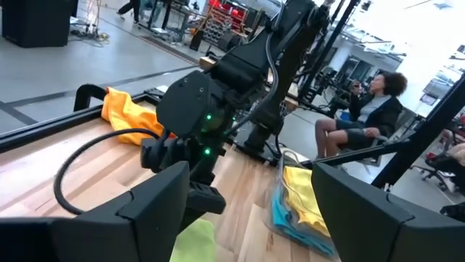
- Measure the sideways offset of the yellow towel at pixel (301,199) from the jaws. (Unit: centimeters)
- right: 12.2 centimeters
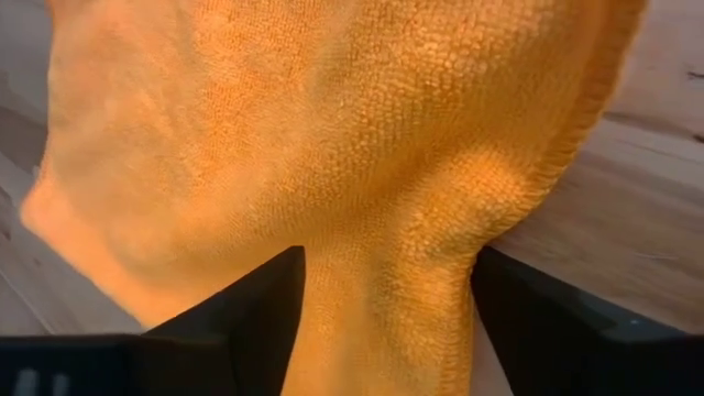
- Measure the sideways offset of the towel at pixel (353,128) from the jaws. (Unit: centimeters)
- left: 1.2 centimeters
